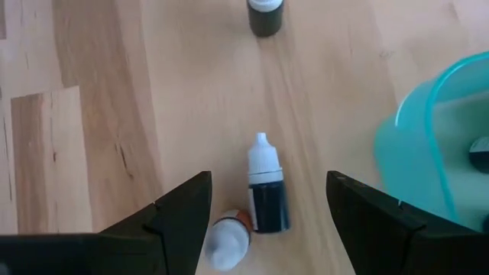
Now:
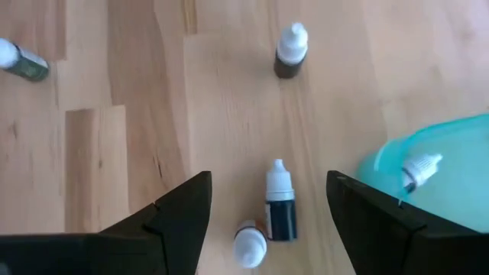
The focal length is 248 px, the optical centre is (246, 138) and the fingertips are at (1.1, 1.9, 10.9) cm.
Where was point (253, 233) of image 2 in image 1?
[230, 226]
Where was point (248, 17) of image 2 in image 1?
out of view
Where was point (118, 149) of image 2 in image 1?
[74, 137]
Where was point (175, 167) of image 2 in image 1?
[141, 154]
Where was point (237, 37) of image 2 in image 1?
out of view
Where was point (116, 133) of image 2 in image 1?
[70, 119]
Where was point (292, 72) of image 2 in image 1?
[272, 27]
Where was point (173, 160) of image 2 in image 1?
[137, 146]
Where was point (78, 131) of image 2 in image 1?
[26, 121]
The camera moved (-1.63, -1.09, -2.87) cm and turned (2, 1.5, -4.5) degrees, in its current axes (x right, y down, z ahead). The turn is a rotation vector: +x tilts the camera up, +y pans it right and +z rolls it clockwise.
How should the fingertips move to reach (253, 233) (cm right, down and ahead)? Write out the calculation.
Match in image 1: (230, 226)
Lens distortion: small
Corrected for the turn = (230, 226) rotated by (-2, -1.5, 4.5) degrees = (216, 234)
Parallax in x = 216 - 253 = -37 px
Pixels from centre = 216 - 246 = -30 px
Depth = (focal length * move right - pixels from centre * move ahead) / parallax = (248 * (-1.63) - (-30) * (-2.87)) / (-37) = (-404.24 - 86.1) / (-37) = -490.34 / (-37) = 13.3 cm
Right of the camera = (x - centre x) * depth / focal length = (253 - 246) * 13.3 / 248 = 0.4 cm
Down from the camera = (y - centre y) * depth / focal length = (233 - 138) * 13.3 / 248 = 5.1 cm
From the fingertips = (right, down, depth) - fingertips = (0.4, 5.1, 13.3) - (1.1, 1.9, 10.9) = (-0.7, 3.2, 2.4) cm
Between the fingers? no
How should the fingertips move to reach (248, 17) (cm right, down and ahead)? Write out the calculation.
Match in image 1: out of view, so can't triangulate
Estimated depth: about 18.0 cm
Right of the camera = (x - centre x) * depth / focal length = (248 - 246) * 18.0 / 248 = 0.1 cm
Down from the camera = (y - centre y) * depth / focal length = (17 - 138) * 18.0 / 248 = -8.8 cm
From the fingertips = (right, down, depth) - fingertips = (0.1, -8.8, 18.0) - (1.1, 1.9, 10.9) = (-1.0, -10.7, 7.1) cm
Between the fingers? no
